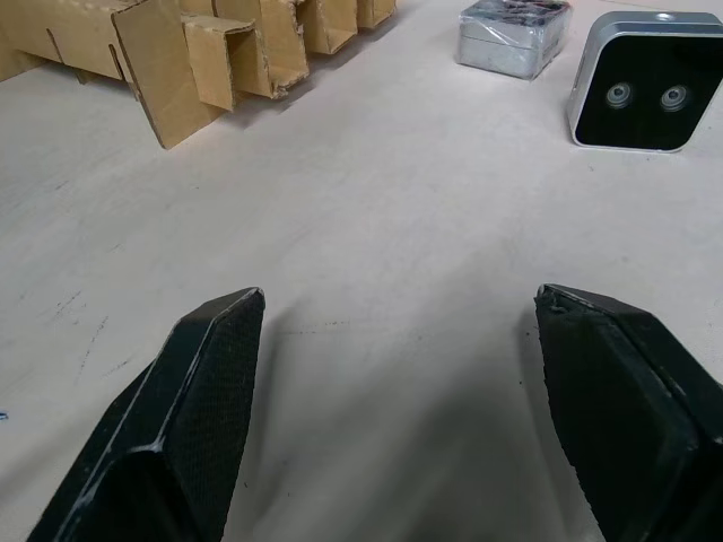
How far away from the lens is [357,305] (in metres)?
0.12

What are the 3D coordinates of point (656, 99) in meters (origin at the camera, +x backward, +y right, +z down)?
(-0.153, 0.104, -0.059)

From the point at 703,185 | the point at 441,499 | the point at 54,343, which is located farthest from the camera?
the point at 703,185

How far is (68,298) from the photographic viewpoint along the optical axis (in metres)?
0.13

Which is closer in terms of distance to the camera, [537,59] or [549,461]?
[549,461]

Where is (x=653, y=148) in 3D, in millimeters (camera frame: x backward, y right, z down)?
(-165, 111, -46)

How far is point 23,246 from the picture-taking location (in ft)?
0.50

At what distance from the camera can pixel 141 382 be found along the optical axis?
6.4cm

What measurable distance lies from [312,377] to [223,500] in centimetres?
4.1

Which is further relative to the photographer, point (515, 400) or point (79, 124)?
point (79, 124)

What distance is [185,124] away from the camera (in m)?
0.19

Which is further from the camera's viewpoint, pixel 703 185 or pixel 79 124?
pixel 79 124

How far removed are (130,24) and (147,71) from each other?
1.6cm

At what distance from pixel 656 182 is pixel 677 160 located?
1.8 cm

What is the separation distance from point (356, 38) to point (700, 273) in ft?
0.71

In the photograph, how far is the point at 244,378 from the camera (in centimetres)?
8.7

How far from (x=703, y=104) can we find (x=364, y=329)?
0.462 feet

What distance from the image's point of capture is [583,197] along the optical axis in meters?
0.15

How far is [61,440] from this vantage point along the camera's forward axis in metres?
0.10

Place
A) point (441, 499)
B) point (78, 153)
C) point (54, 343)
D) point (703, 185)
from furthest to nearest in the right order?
point (78, 153)
point (703, 185)
point (54, 343)
point (441, 499)

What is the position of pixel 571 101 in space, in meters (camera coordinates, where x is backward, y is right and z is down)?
(-0.177, 0.086, -0.068)

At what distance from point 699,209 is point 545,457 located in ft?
0.35

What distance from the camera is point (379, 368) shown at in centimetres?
11.1
